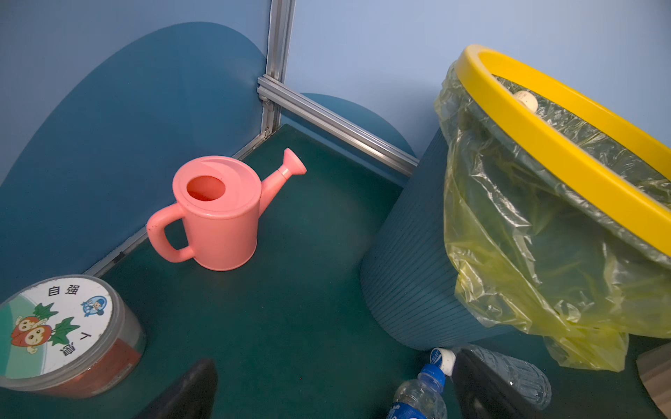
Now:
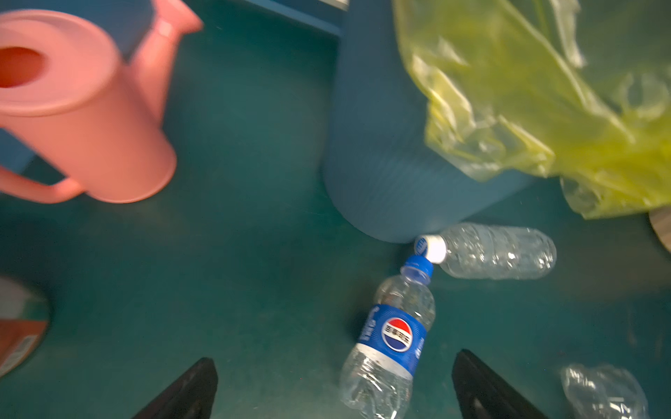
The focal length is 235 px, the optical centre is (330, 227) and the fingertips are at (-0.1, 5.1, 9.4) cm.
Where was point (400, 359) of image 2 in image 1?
out of view
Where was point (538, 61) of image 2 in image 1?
[517, 277]
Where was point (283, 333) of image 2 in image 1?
[314, 412]
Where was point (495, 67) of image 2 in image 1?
[496, 270]
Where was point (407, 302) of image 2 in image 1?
[424, 406]
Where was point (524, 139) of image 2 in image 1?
[513, 309]
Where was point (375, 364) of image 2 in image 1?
out of view
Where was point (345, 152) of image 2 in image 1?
[387, 271]
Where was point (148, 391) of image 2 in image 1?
out of view
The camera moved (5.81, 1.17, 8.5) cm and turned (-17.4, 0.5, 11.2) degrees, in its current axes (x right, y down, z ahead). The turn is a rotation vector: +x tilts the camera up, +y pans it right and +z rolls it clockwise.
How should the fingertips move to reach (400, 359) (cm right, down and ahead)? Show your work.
Match in image 1: out of view, so can't triangulate
Depth by eye ≈ 20.2 cm
Right of the camera ≈ 6.0 cm
Down from the camera ≈ 10.5 cm
Offset = (right, down, depth) − fingertips = (6.0, 10.5, 20.2) − (-0.1, 5.1, 9.4) = (6.1, 5.4, 10.8) cm
Would closing now pinch that exact spot? no
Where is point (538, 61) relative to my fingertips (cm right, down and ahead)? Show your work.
Match in image 1: (517, 277)
Lens distortion: small, but non-square pixels can throw off triangulation
Depth by eye ≈ 8.7 cm
Right of the camera ≈ 7.7 cm
Down from the camera ≈ -5.8 cm
Offset = (right, down, depth) − fingertips = (7.7, -5.8, 8.7) − (-0.1, 5.1, 9.4) = (7.8, -10.9, -0.7) cm
Would closing now pinch that exact spot? no
